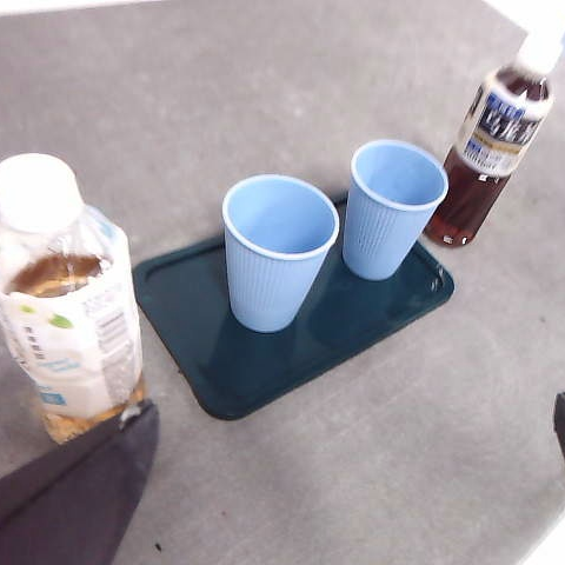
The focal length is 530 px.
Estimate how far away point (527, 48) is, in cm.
43.8
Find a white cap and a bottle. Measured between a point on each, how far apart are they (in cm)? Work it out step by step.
White cap: pixel (34, 185), depth ~ 22.1 cm
Bottle: pixel (52, 259), depth ~ 24.4 cm
Offset across the image ~ 3.0 cm
Depth offset = 24.4 - 22.1 = 2.3 cm
Total distance = sqrt(offset across the image**2 + depth offset**2) = sqrt(3.0**2 + 2.3**2) = 3.8 cm
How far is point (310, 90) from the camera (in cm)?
68.5
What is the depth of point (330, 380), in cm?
43.6
